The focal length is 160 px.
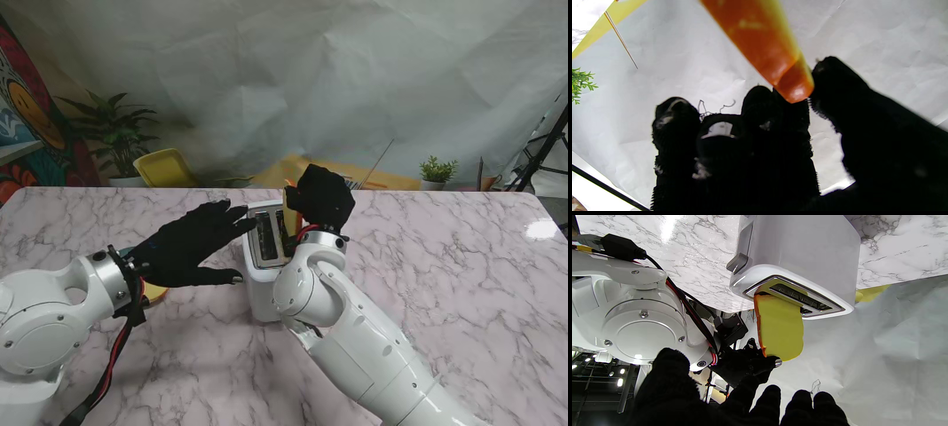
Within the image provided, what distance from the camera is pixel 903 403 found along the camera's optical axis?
1.880ft

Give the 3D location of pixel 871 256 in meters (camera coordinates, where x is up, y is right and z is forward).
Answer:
(0.167, 0.273, 0.376)

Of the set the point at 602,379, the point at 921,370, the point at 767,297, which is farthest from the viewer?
the point at 602,379

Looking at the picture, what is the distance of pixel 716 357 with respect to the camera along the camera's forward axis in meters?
0.239

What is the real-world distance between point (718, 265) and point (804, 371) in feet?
2.204

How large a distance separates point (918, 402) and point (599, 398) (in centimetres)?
734.6

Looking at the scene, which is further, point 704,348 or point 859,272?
point 859,272

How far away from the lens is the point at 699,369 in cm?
25.4

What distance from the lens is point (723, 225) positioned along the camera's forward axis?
1.178ft

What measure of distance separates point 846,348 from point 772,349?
63.4 centimetres

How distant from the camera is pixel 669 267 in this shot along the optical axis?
0.589m

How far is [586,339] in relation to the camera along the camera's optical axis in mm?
169

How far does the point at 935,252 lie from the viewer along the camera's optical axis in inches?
12.95

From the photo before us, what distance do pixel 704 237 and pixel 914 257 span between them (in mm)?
497

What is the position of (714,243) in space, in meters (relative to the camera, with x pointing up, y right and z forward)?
(0.221, -0.111, 0.422)

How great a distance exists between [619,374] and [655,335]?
682.0 cm

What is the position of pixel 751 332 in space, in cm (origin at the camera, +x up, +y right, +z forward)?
(-3.9, -3.6, 110.6)

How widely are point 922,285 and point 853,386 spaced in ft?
1.723

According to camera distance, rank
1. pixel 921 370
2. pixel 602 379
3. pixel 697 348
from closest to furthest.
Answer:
pixel 697 348 < pixel 921 370 < pixel 602 379

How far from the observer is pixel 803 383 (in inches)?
33.52

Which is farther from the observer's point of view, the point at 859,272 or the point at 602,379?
the point at 602,379

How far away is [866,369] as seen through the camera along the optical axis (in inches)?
28.36
